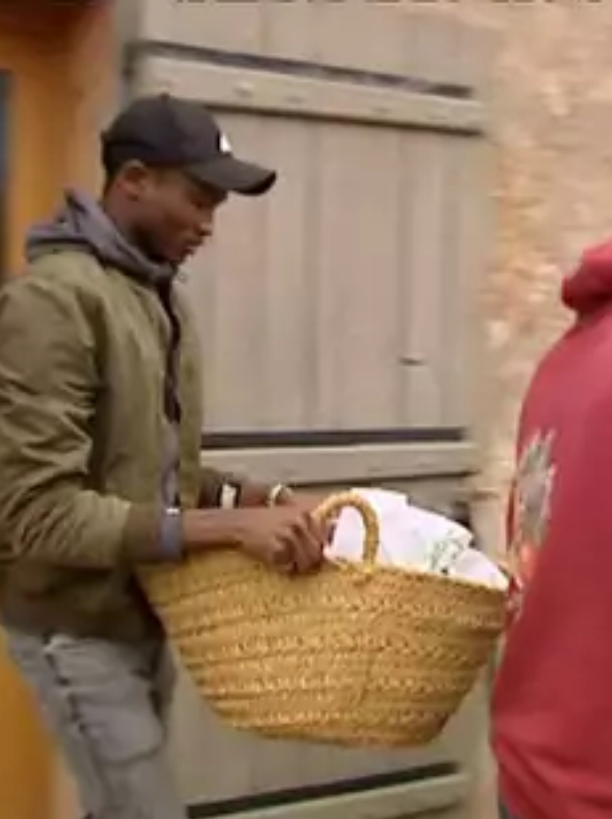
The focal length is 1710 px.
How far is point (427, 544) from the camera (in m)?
2.377
